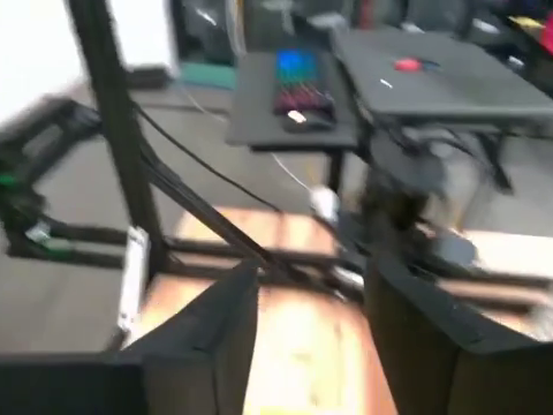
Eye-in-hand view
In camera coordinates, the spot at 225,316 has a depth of seven centimetres.
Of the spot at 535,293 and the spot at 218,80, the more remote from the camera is the spot at 218,80.
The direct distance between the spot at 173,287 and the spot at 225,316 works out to sixty centimetres.
